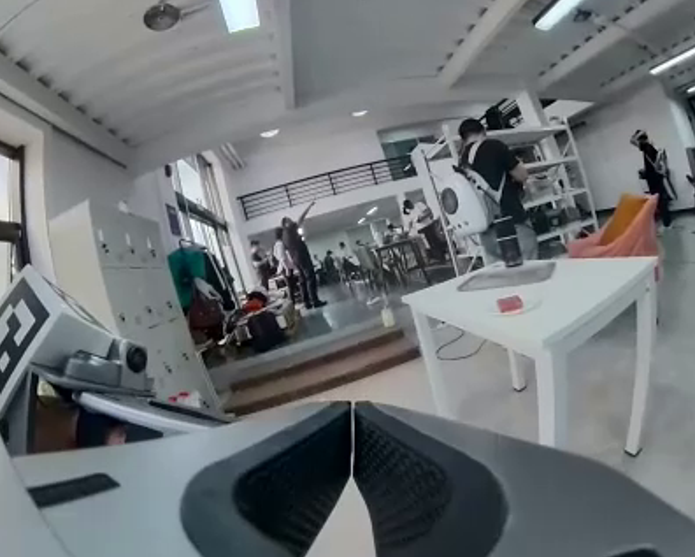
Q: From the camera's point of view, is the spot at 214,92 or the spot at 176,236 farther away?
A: the spot at 176,236
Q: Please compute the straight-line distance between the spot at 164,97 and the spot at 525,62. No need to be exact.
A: 4.3 metres
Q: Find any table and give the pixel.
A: 578,306
